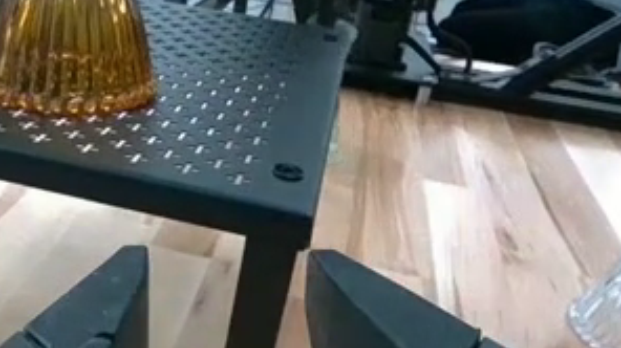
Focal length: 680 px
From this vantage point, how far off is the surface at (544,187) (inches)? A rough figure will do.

approximately 23 in

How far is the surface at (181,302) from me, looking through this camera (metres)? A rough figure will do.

approximately 0.36 m

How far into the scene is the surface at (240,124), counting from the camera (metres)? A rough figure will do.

approximately 0.24 m

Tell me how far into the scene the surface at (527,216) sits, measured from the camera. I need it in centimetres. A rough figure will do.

approximately 53 cm

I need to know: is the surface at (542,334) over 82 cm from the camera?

no

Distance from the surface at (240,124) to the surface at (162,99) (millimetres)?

approximately 33 mm

